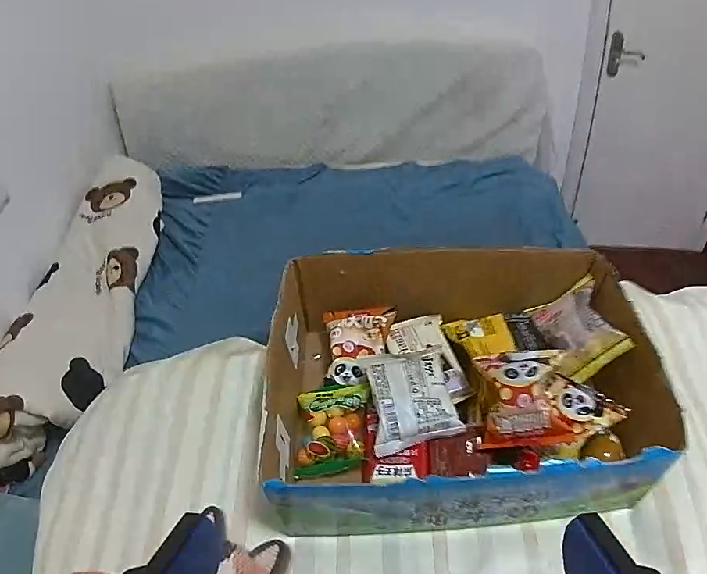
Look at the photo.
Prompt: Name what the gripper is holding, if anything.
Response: Nothing that can be seen

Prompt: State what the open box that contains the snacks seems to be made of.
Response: Cardboard

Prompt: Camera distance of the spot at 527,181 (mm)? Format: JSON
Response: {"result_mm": 1474}

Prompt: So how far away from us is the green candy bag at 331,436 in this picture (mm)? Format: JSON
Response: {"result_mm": 405}

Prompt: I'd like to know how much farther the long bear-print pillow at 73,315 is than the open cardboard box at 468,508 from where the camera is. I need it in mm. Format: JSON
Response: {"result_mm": 664}

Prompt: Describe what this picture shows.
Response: An open box of assorted packaged snacks sits on a pale striped cloth, with a blue-covered bed, a bear-patterned bedding item and a white door behind it.

